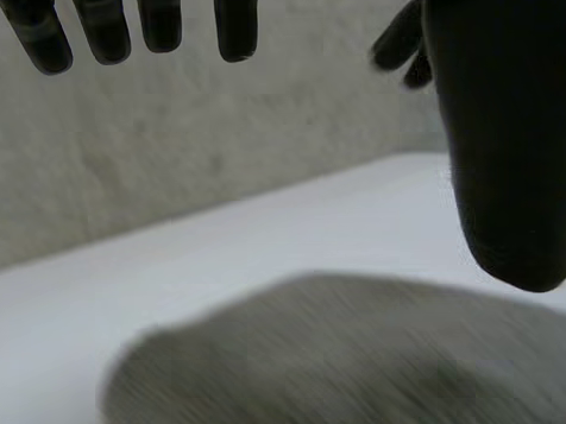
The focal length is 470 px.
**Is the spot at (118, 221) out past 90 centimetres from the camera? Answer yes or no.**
No.

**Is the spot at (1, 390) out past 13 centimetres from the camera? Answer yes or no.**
Yes.

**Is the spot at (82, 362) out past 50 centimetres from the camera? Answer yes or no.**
No.

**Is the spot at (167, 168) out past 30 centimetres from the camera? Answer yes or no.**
Yes.

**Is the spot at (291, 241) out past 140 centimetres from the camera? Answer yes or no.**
No.

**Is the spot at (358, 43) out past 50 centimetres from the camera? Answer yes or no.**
Yes.

